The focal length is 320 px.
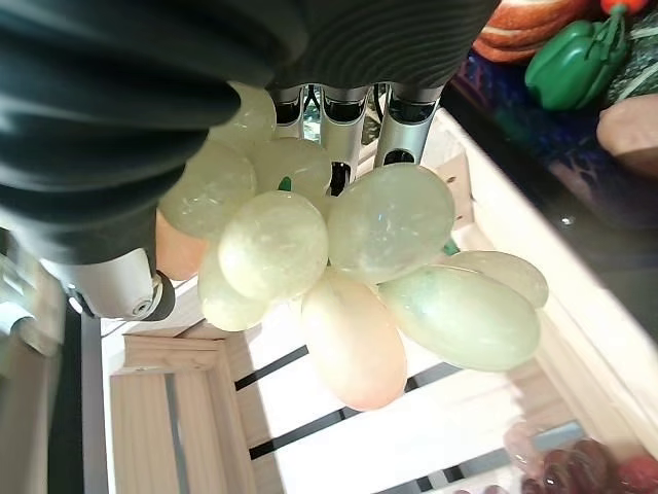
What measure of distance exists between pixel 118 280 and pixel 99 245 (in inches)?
0.61

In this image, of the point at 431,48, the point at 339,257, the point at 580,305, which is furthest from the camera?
the point at 580,305

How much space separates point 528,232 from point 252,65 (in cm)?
22.9

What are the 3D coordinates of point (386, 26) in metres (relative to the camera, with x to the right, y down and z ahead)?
(0.015, -0.047, 0.066)

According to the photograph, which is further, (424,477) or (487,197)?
(424,477)

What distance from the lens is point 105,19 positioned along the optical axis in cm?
3.7

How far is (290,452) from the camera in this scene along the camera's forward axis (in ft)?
1.232

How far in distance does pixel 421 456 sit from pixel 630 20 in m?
0.473

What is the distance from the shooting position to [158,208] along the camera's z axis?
9.2 centimetres

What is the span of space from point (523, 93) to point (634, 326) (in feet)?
1.077

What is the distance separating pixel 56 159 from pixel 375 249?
0.071 metres

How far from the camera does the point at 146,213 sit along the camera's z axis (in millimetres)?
71

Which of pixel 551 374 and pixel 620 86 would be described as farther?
pixel 620 86

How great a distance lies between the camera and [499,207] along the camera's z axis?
23.9 cm

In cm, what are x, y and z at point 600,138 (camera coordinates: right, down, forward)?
(29.8, -12.7, 33.7)

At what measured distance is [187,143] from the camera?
57 mm

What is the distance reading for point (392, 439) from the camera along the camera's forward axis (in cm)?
32.8

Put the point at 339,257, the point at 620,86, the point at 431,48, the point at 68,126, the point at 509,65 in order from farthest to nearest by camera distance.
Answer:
the point at 509,65 → the point at 620,86 → the point at 339,257 → the point at 431,48 → the point at 68,126

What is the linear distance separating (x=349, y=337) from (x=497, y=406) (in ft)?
0.878

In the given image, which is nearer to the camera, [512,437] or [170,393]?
[512,437]

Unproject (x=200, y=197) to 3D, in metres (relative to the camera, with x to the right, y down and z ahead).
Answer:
(-0.032, -0.018, 0.093)

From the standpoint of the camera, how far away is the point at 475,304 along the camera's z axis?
99mm

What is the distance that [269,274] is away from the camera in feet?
0.280
